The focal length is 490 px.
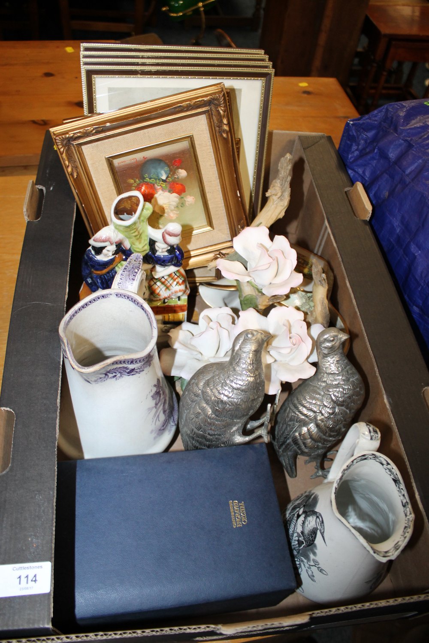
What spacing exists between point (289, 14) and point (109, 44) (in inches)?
48.4

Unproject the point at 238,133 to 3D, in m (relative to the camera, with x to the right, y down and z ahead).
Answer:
(0.05, -0.36, 0.93)

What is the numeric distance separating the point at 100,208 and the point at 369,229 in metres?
0.47

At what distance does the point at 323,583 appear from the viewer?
61cm

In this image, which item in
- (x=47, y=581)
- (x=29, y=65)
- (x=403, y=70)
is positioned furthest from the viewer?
(x=403, y=70)

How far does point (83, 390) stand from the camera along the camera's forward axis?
23.5 inches

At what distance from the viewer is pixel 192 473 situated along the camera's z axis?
0.65m

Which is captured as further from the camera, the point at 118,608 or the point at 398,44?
the point at 398,44

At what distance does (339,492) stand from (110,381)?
0.35 m

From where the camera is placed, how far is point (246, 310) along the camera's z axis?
0.74 metres

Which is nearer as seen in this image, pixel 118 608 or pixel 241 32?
pixel 118 608

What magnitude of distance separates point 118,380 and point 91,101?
548mm

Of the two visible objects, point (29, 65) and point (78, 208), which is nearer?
point (78, 208)

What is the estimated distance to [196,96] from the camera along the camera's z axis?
2.65 feet

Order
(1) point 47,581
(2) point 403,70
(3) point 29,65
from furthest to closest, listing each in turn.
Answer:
(2) point 403,70 > (3) point 29,65 > (1) point 47,581

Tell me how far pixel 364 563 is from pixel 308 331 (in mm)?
333

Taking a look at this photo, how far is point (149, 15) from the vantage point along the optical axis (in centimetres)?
245

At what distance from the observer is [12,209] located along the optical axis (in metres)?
1.10

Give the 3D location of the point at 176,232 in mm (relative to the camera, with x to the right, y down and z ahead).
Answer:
(-58, -134, 737)

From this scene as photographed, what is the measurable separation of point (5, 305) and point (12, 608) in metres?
0.58

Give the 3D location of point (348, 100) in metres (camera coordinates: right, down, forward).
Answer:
(0.37, -0.61, 1.35)

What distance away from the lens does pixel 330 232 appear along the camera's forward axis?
86 cm

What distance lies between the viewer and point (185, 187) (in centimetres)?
89
